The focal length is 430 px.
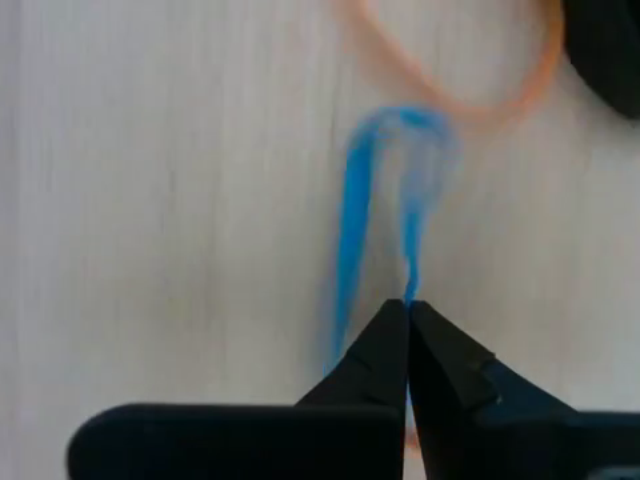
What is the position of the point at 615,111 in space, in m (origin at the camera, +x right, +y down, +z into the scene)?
(0.077, -0.033, 0.105)

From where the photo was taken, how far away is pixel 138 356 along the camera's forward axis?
0.374 ft

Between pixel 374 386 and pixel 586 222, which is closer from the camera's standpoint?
pixel 374 386

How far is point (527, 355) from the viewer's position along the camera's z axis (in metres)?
0.112

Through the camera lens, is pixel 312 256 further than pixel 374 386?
Yes

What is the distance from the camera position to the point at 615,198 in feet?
0.355

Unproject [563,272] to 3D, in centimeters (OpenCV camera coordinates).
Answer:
(6.5, 0.9, 11.0)

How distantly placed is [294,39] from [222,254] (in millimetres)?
56

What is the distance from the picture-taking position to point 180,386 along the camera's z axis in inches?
4.50

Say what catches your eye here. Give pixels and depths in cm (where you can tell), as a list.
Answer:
- orange band (466, 82)
- black clip (635, 54): 9.3 cm

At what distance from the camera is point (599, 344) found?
4.37 inches

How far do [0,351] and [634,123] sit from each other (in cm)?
17.3

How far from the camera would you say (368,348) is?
76 millimetres

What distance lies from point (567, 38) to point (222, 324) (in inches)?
4.46

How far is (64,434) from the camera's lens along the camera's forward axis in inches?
4.55

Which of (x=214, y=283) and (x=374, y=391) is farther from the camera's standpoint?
(x=214, y=283)

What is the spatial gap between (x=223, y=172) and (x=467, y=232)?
64 mm

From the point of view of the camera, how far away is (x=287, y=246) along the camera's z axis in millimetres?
111
